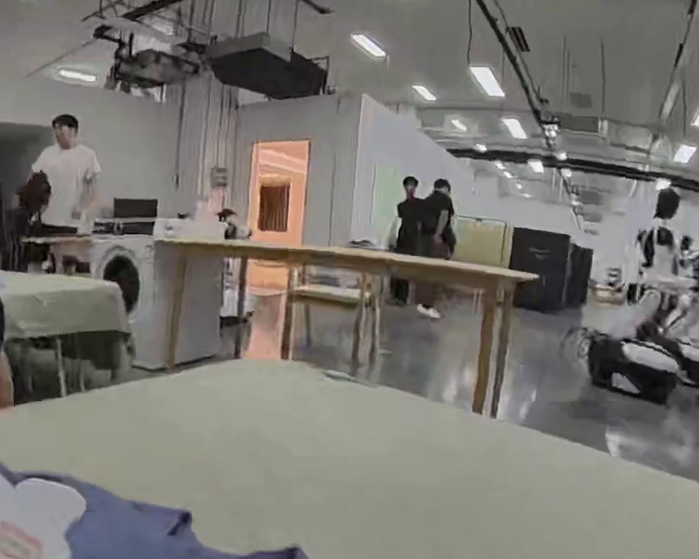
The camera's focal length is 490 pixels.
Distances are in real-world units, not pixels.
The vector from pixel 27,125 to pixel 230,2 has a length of 3.6 m.
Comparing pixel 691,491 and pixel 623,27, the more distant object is pixel 623,27.
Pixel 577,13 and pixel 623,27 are 0.7 m apart.
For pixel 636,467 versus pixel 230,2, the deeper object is pixel 230,2.
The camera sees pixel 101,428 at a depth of 0.7 m.
